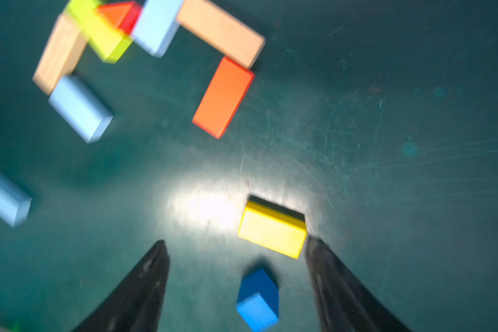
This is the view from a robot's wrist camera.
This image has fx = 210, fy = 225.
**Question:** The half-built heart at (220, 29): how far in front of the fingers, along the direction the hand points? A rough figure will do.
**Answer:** 13cm.

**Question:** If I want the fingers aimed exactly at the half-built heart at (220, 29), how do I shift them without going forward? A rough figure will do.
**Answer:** 2cm left; 9cm up.

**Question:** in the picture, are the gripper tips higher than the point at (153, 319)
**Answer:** Yes.

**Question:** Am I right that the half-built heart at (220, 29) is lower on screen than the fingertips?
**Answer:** No.

